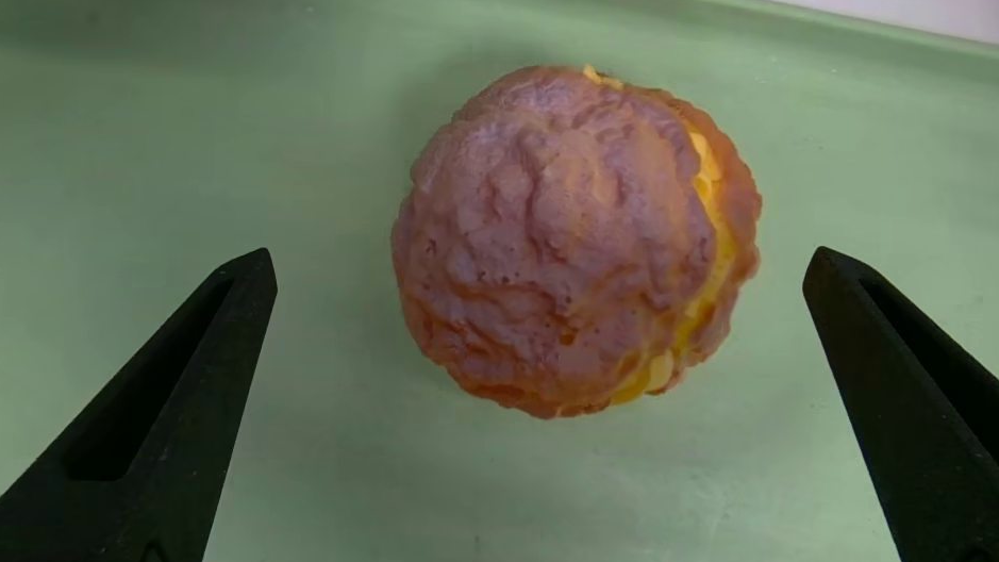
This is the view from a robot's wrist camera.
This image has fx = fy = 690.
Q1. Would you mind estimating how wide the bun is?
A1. 0.070 meters

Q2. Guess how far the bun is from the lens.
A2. 0.117 meters

